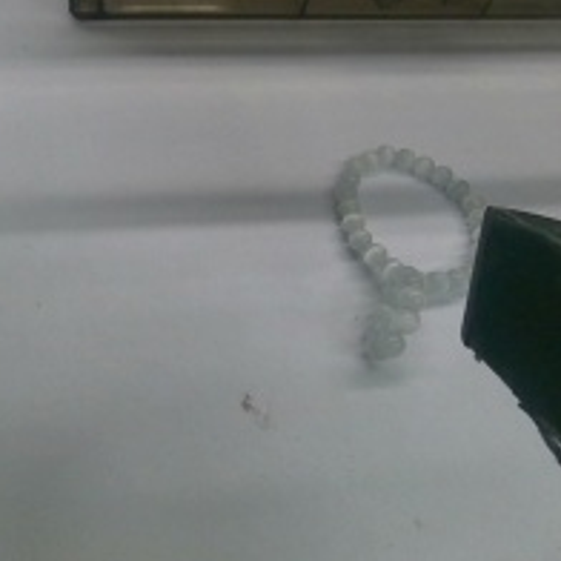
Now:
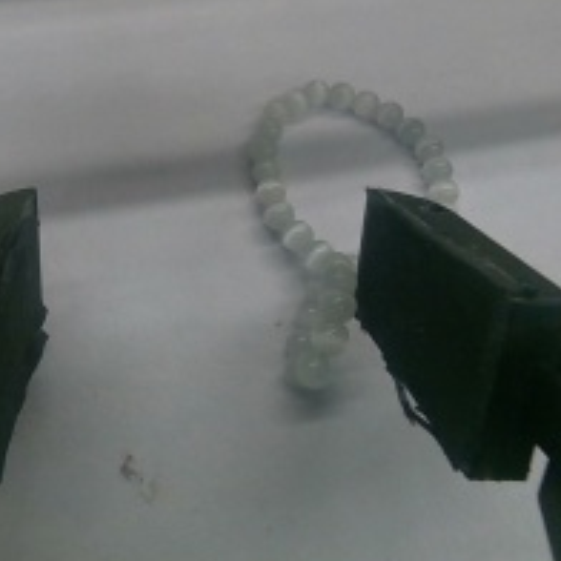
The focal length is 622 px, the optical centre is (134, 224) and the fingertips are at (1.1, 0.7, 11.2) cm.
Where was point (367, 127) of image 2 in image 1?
[424, 184]
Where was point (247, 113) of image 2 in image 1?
[331, 165]
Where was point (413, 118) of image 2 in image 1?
[461, 180]
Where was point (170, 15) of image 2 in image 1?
[270, 88]
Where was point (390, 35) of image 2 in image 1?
[442, 118]
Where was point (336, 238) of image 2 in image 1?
[405, 257]
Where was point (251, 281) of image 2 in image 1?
[335, 285]
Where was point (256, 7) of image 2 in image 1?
[337, 87]
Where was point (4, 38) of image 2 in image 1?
[143, 93]
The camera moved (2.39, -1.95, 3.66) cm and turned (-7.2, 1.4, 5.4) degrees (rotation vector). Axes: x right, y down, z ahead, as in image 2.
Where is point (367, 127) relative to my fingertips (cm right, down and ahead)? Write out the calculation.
Same point in image 1: (424, 184)
Lens distortion: small
Without the rotation = (424, 184) rotated by (7.2, -1.4, -5.4) degrees = (402, 79)
Disparity in y = 79 - 127 = -48 px
Pixels from centre = 79 - 224 = -145 px
Depth = (focal length * move down - pixels from centre * move ahead) / disparity = (622 * (-1.95) - (-145) * 3.66) / (-48) = (-1212.9 - (-530.7)) / (-48) = -682.2 / (-48) = 14.2 cm
Right of the camera = (x - centre x) * depth / focal length = (367 - 134) * 14.2 / 622 = 5.3 cm
Down from the camera = (y - centre y) * depth / focal length = (127 - 224) * 14.2 / 622 = -2.2 cm
Offset = (right, down, depth) - fingertips = (5.3, -2.2, 14.2) - (1.1, 0.7, 11.2) = (4.2, -2.9, 3.0) cm
If I closed now, would that point be between the fingertips? no
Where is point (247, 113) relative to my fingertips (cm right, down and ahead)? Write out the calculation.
Same point in image 1: (331, 165)
Lens distortion: small
Without the rotation = (331, 165) rotated by (7.2, -1.4, -5.4) degrees = (308, 68)
Disparity in x = 308 - 247 = 61 px
Pixels from centre = 308 - 134 = 174 px
Depth = (focal length * move right - pixels from centre * move ahead) / disparity = (622 * 2.39 - 174 * 3.66) / 61 = (1486.58 - 636.84) / 61 = 849.74 / 61 = 13.9 cm
Right of the camera = (x - centre x) * depth / focal length = (247 - 134) * 13.9 / 622 = 2.5 cm
Down from the camera = (y - centre y) * depth / focal length = (113 - 224) * 13.9 / 622 = -2.5 cm
Offset = (right, down, depth) - fingertips = (2.5, -2.5, 13.9) - (1.1, 0.7, 11.2) = (1.4, -3.2, 2.7) cm
If I closed now, would that point be between the fingertips? no
